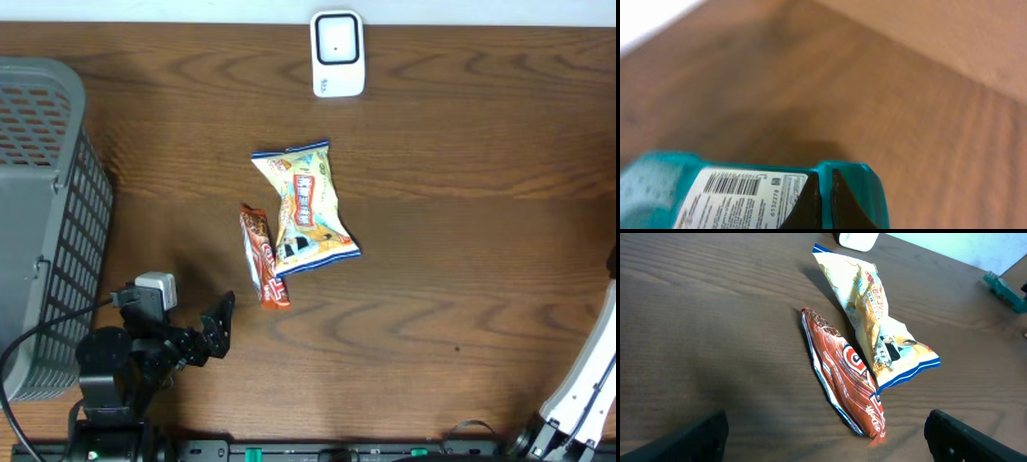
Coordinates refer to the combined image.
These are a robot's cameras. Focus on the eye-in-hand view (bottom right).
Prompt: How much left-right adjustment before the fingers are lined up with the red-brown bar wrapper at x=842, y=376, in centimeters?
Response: Right by 1.8 centimeters.

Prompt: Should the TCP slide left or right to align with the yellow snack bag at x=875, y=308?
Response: Right.

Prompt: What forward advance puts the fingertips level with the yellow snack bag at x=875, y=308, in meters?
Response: Around 0.167 meters.

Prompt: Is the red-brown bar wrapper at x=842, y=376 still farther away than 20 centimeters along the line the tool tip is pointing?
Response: Nope.

